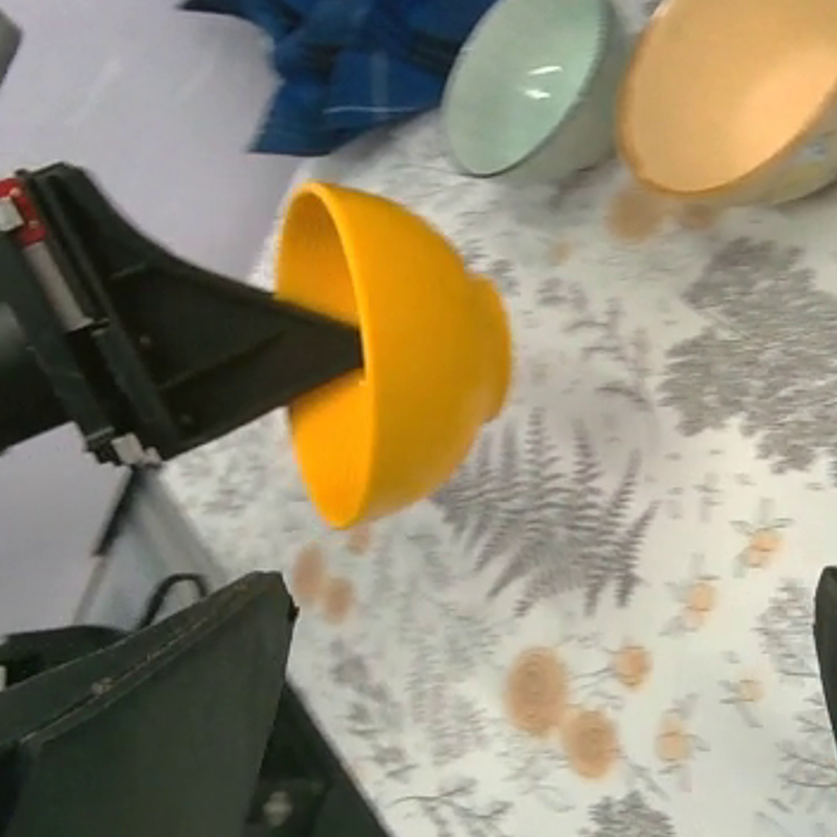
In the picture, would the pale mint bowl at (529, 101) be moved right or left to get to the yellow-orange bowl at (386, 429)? left
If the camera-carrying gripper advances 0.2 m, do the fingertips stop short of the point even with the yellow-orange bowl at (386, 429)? No
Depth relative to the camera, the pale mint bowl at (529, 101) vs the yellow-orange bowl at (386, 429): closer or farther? farther
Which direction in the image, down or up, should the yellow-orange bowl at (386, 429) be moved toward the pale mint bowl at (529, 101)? up
